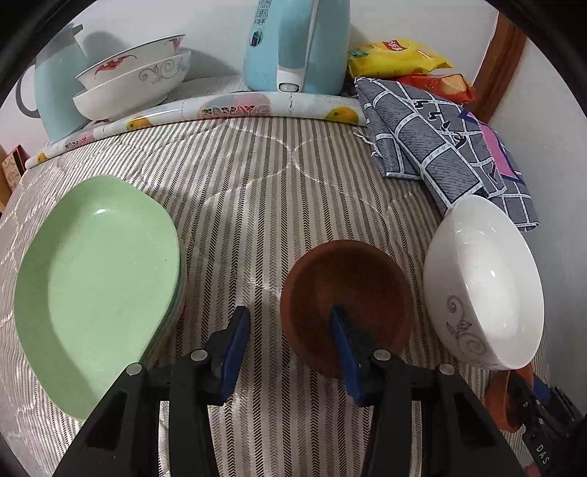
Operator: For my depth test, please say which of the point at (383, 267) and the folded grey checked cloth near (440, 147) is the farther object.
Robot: The folded grey checked cloth near (440, 147)
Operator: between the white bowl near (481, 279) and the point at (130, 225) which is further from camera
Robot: The point at (130, 225)
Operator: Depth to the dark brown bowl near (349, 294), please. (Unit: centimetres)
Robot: About 12 cm
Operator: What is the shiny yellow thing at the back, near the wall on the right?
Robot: A snack-style packet
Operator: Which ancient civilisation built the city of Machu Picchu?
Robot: The Inca built Machu Picchu in the 15th century.
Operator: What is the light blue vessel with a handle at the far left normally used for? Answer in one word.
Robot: Pouring
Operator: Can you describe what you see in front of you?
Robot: I see a striped cloth surface with several bowls on it, including a green one on the left, a brown one in the middle and a white one tipped on its side on the right. Behind them are a folded checked cloth, some colourful packets, light blue containers and a stack of patterned white bowls. Dark gripper fingers reach in from the bottom of the view.
